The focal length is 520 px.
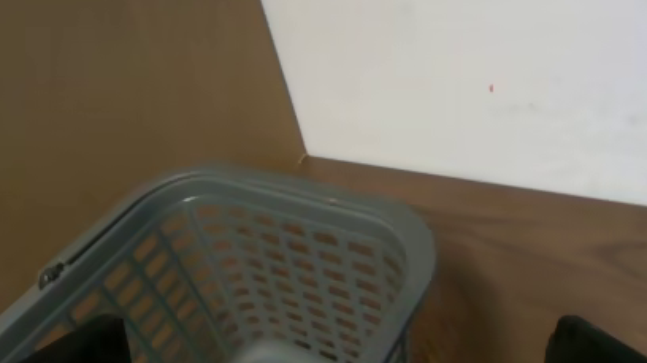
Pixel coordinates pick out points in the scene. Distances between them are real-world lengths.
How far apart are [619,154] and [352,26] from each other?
1.325ft

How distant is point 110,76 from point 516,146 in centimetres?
54.8

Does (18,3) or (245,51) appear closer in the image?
(18,3)

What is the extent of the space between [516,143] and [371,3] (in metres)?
0.286

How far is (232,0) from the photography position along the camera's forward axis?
2.411 ft

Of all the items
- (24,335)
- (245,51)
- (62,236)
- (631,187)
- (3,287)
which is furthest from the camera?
(245,51)

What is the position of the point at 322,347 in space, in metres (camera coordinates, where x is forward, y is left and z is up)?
(0.568, 0.001, -0.181)

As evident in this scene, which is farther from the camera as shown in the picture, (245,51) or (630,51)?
(245,51)

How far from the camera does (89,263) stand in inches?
17.58

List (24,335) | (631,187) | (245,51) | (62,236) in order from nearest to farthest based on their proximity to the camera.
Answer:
(24,335) → (62,236) → (631,187) → (245,51)

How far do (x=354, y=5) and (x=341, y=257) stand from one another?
0.421 metres

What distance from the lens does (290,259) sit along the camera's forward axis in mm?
494

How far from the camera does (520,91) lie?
679mm

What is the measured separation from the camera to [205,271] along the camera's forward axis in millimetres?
549

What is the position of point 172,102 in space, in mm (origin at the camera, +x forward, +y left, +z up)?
(675, 198, 104)

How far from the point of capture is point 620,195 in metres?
0.702

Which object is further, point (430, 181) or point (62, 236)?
point (430, 181)

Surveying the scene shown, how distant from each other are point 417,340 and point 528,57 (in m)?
0.379

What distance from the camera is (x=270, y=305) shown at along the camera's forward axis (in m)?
0.575

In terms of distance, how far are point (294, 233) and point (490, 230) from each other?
367 millimetres

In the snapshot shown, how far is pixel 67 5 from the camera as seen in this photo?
532mm

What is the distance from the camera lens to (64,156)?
55.9 centimetres

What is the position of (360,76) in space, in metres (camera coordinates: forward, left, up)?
(0.798, -0.058, 0.164)
